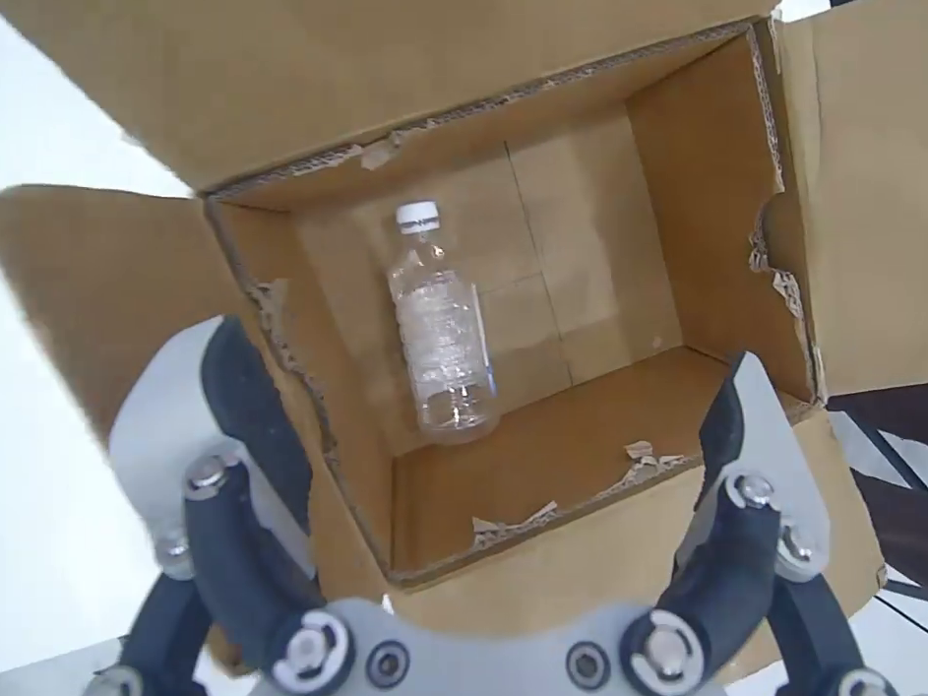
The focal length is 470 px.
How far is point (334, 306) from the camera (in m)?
0.375
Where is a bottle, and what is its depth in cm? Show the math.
Position in the image: (437, 308)
Endpoints: (415, 203), (465, 440)
Span in the image = sqrt((465 - 415)**2 + (440 - 203)**2) = 242 px
Physical span ~ 18.6 cm
Depth = focal length * physical span / span in the image = 470 * 18.6 / 242 = 36.1 cm
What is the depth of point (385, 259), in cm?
37.7
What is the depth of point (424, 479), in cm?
36.1
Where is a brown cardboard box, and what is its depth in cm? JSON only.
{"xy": [507, 16], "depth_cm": 18.6}
